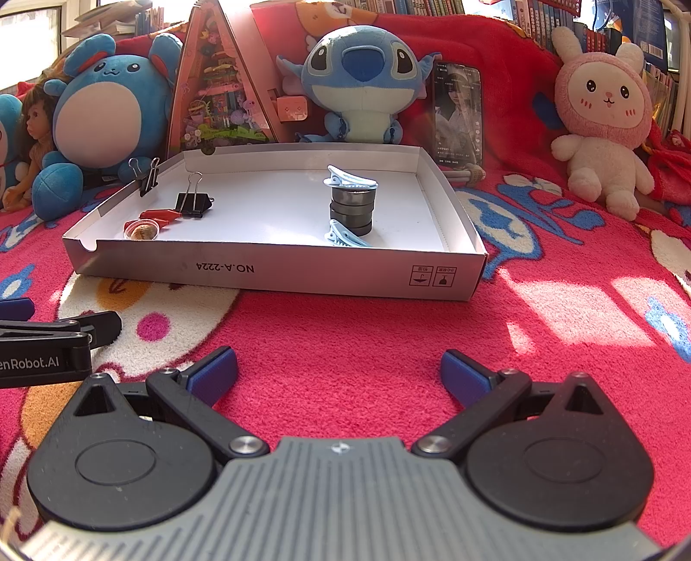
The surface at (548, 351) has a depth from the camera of 6.0 inches.
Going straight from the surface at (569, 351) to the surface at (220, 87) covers 17.8 inches.
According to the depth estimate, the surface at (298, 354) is 6.1 inches from the camera.
